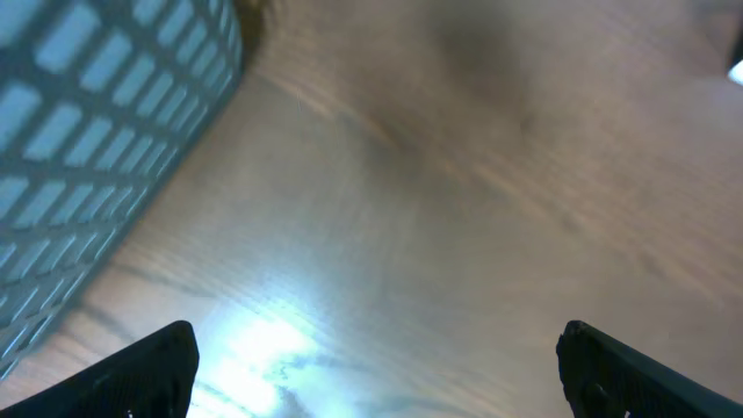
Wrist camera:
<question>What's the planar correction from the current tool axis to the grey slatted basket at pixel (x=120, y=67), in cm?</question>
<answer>Left 11.2 centimetres, up 5.6 centimetres.</answer>
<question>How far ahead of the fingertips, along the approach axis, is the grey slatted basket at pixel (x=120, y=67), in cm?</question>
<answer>Around 10.5 centimetres.</answer>
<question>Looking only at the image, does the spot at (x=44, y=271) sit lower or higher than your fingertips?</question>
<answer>Higher.</answer>
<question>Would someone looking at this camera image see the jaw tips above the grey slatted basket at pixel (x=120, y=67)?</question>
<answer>No.</answer>
